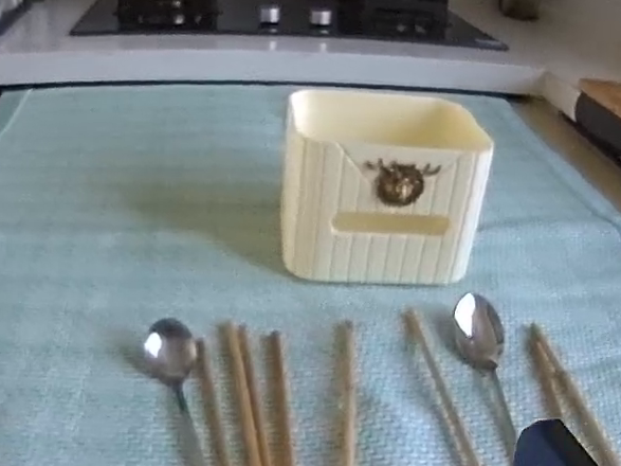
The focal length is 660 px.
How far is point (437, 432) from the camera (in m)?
0.395
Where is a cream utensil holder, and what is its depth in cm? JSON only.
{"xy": [386, 179], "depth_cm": 48.3}
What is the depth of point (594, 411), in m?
0.406
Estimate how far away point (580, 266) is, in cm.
56.9
